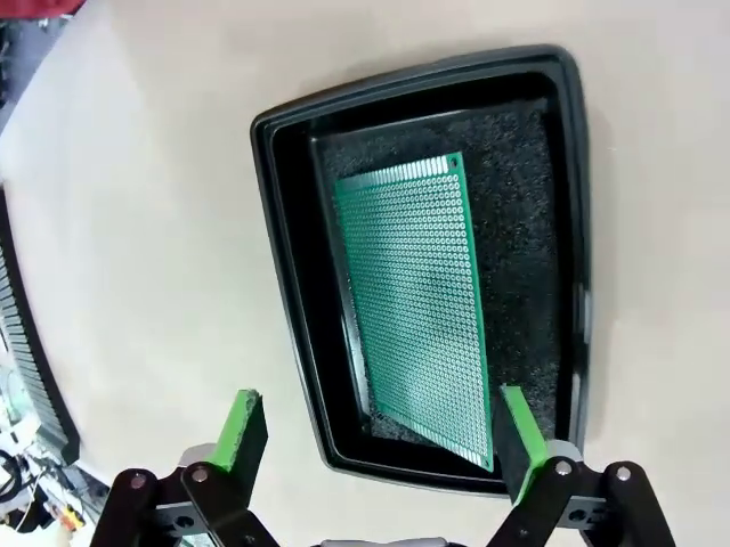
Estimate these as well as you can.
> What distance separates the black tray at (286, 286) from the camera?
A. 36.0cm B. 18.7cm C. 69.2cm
B
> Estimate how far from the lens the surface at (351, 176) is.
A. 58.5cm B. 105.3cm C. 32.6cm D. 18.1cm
D
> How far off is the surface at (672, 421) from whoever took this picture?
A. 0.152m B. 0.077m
A
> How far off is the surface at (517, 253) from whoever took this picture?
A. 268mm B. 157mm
B
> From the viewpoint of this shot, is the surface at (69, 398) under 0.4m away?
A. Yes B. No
B
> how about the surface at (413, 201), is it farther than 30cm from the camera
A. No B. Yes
A
